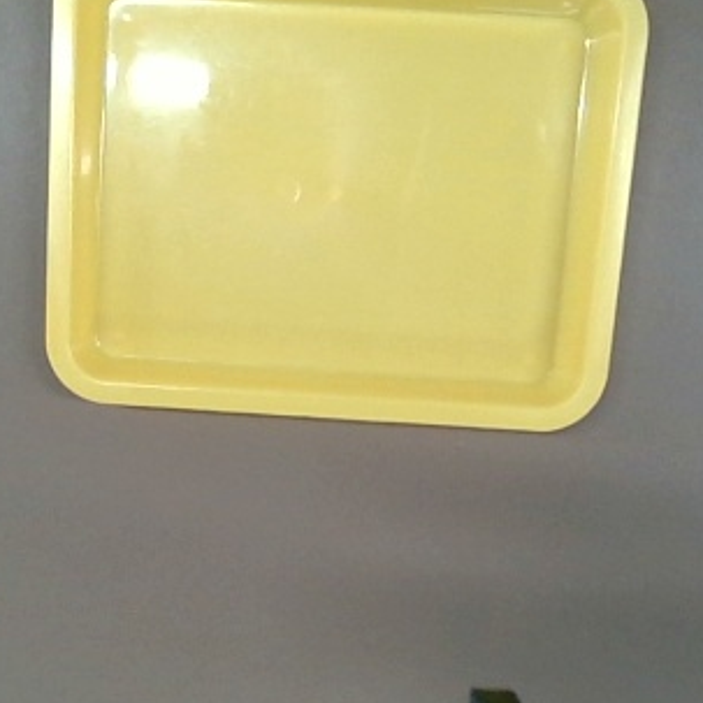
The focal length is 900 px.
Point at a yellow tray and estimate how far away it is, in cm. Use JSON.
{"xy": [346, 182], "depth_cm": 54.5}
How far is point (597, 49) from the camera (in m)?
0.525
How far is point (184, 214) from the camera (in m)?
0.551
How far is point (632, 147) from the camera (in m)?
0.521
